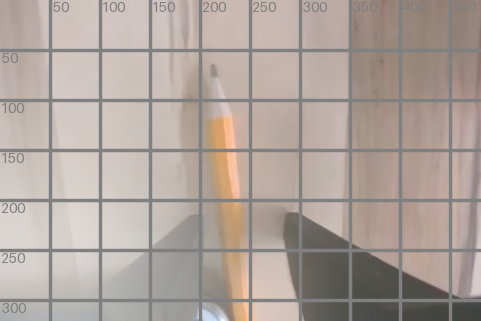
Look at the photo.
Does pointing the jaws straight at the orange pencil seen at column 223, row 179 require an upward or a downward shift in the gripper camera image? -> Needs to go up.
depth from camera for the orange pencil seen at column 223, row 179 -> About 99 millimetres.
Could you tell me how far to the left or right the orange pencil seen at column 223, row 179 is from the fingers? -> Roughly 9 millimetres to the left.
